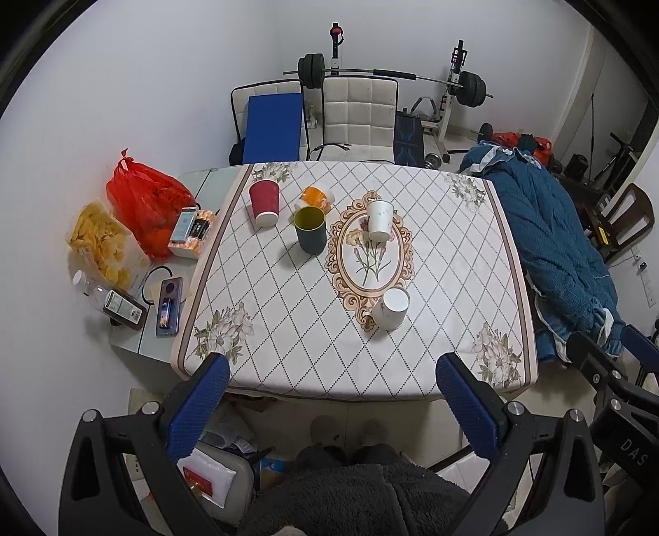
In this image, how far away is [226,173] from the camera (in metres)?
0.779

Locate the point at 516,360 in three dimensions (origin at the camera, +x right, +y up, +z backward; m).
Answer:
(0.438, -0.192, -0.459)

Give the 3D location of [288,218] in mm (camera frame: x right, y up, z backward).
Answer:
(-116, 165, -661)

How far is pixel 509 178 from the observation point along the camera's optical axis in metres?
1.292

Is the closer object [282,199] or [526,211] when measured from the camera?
[282,199]

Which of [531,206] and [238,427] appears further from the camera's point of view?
[531,206]

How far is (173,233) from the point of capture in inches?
22.80

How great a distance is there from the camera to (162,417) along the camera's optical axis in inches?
2.44

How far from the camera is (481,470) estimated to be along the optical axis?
0.549 meters

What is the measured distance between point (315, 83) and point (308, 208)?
163.4cm

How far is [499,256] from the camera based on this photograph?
0.588 m

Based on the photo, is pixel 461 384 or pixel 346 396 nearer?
pixel 461 384

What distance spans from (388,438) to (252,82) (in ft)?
7.026

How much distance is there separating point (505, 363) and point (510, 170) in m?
1.498

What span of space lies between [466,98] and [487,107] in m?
0.583

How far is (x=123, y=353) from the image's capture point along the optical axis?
0.567 m

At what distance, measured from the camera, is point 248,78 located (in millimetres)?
1124

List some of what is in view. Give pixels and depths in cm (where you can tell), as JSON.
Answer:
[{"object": "white mug", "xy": [391, 309], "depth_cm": 44.6}, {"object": "red bag", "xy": [142, 202], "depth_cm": 52.0}, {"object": "orange packet", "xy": [317, 197], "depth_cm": 60.7}, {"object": "white paper cup", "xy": [380, 219], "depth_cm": 57.8}, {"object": "patterned tablecloth", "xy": [288, 321], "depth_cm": 53.1}, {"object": "blue quilt", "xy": [551, 248]}]
